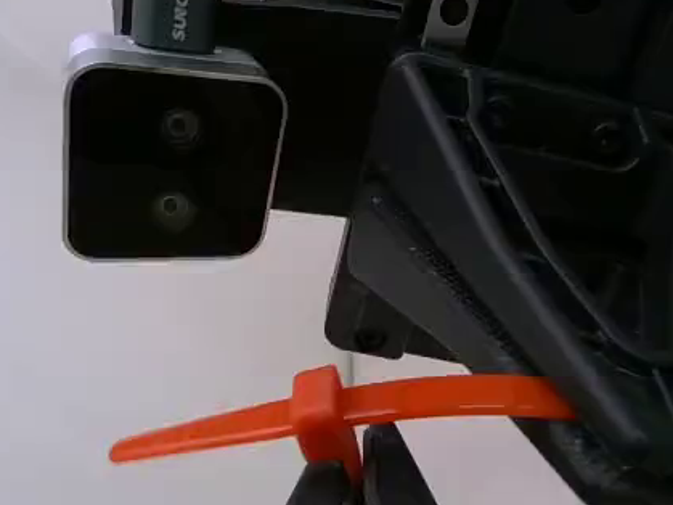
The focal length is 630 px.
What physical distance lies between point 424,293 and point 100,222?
0.067 metres

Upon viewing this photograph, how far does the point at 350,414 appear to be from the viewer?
7.6 centimetres

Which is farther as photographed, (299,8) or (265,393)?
(265,393)

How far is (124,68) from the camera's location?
4.49 inches

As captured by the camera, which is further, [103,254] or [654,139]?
[103,254]

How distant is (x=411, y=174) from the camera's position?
108 mm

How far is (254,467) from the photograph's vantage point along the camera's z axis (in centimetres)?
68.9

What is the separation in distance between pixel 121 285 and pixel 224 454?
0.230m

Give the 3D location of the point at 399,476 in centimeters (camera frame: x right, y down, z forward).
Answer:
(0.7, 2.6, 7.4)

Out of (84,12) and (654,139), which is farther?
(84,12)

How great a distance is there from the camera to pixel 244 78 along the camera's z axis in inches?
4.84

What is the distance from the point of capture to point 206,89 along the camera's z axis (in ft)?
0.398

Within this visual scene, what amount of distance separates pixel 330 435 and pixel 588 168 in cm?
6.7

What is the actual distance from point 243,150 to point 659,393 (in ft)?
0.295

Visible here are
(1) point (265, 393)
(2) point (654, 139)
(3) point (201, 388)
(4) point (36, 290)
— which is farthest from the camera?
(1) point (265, 393)

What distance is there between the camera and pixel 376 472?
7.6 cm

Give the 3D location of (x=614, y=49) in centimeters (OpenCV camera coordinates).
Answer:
(5.5, -4.0, 12.0)

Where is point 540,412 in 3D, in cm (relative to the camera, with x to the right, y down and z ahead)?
(2.4, 1.8, 7.2)

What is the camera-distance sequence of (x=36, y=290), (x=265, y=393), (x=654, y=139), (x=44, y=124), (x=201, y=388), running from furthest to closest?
(x=44, y=124) > (x=265, y=393) > (x=201, y=388) > (x=36, y=290) > (x=654, y=139)

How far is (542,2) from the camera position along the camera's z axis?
0.118m

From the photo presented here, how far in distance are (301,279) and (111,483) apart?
518 millimetres

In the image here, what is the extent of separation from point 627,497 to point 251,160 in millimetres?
94

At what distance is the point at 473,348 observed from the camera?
90mm
